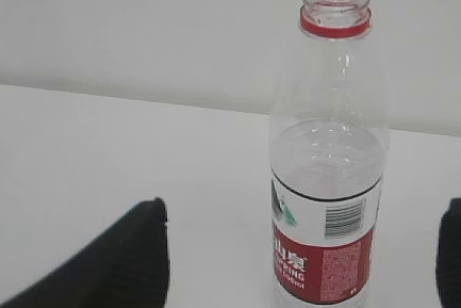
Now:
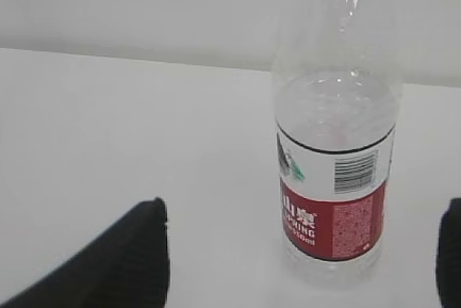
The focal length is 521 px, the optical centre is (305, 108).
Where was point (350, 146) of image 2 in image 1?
[340, 194]
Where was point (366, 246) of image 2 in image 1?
[353, 291]
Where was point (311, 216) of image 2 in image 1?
[301, 260]
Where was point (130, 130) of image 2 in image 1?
[128, 170]
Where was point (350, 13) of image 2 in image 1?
[343, 73]
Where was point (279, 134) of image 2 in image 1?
[273, 181]
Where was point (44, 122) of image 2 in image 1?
[45, 159]
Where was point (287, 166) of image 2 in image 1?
[281, 212]
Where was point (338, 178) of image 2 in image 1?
[328, 224]
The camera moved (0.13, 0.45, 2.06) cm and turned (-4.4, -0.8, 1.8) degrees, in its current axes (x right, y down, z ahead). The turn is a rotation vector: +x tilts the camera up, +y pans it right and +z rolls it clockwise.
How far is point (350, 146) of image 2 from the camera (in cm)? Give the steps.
Match in image 1: (340, 194)
Lens distortion: small
Without the rotation = (340, 194) rotated by (4.4, 0.8, -1.8) degrees = (349, 152)
Parallax in y = 152 − 146 = 6 px, too small to triangulate
Estimated depth ≈ 24.6 cm
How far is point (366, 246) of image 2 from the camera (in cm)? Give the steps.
Match in image 1: (353, 291)
Lens distortion: small
Without the rotation = (353, 291) rotated by (4.4, 0.8, -1.8) degrees = (364, 246)
Parallax in x = 364 − 366 = -2 px, too small to triangulate
Estimated depth ≈ 30.8 cm
